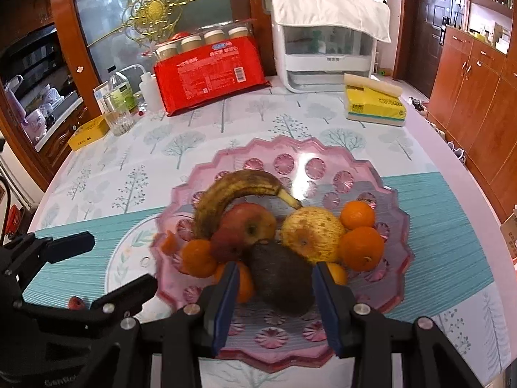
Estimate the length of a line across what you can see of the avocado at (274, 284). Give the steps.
Real size ≈ 5.4 cm
Edge pixels: (263, 302), (294, 253)
Apparent size = √((294 − 263)² + (302 − 253)²) = 58 px
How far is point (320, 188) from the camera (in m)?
0.29
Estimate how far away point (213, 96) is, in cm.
50.7
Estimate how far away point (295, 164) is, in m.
0.30
